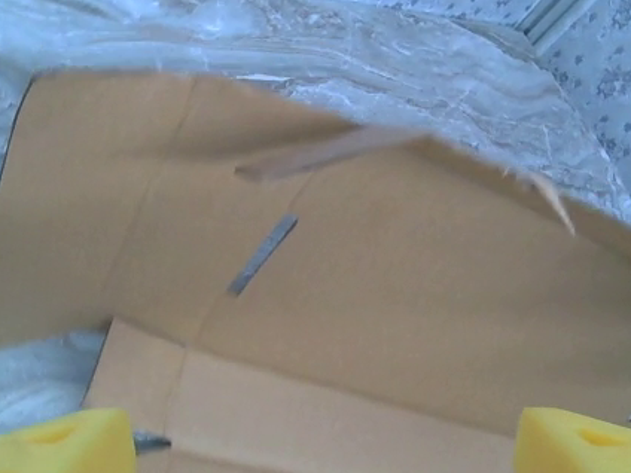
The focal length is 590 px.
Compared with the jaws, the cardboard at (340,397) is off to the right.
From the lens, the cardboard at (340,397) is about 0.338 m away.
